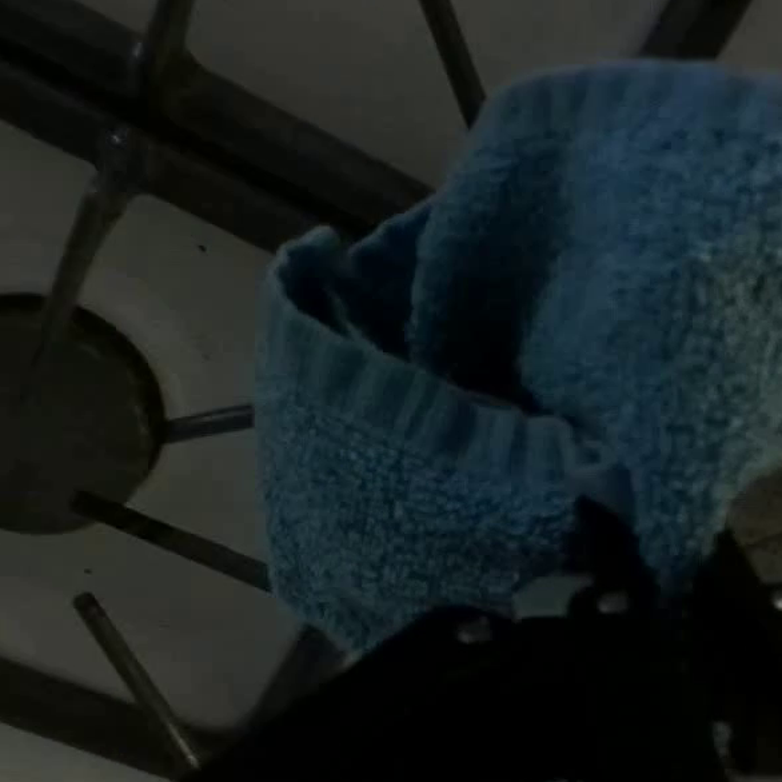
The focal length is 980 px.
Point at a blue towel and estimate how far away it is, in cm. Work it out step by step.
Location: (607, 328)
Opposite edges: (545, 75), (626, 521)
Size in pixels = √((626 − 545)² + (521 − 75)²) = 453 px
True size ≈ 6.4 cm
Depth = focal length × true size / size in pixels = 980 × 6.4 / 453 = 13.8 cm
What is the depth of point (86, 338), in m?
0.308
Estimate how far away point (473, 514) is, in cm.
15.0
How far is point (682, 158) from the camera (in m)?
0.126
